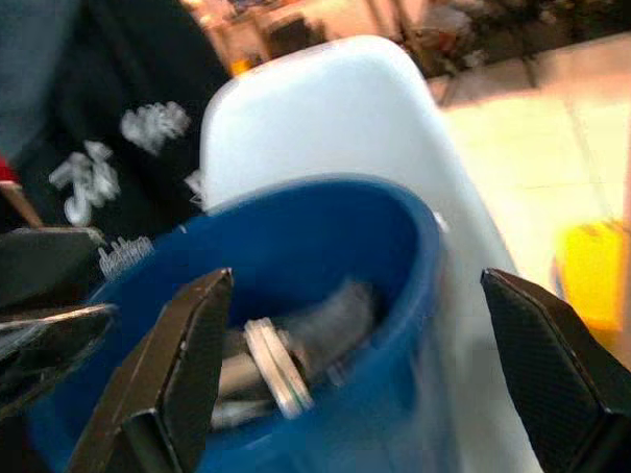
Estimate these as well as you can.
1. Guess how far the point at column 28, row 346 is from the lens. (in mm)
Around 108 millimeters.
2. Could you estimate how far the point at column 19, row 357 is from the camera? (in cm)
It's about 10.7 centimeters away.
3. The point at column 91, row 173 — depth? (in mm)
I'd say 507 millimeters.
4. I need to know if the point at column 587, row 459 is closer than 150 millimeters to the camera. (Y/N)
Y
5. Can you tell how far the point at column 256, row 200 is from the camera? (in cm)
It's 43.5 centimeters away.
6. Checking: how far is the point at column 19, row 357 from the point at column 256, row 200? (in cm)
It comes to 33.5 centimeters.
